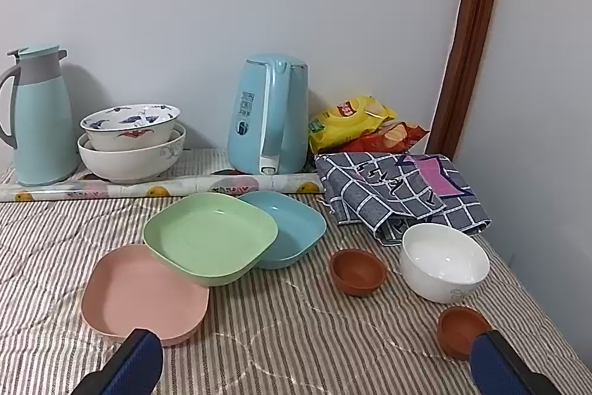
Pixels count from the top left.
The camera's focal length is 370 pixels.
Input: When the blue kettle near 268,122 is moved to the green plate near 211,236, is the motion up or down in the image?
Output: Down.
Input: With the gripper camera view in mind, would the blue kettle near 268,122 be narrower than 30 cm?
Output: Yep.
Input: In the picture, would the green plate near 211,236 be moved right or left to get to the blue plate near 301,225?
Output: Right.
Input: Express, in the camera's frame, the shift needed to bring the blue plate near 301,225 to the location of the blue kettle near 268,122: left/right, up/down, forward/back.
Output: 5.0 cm left, 15.2 cm up, 0.1 cm back.
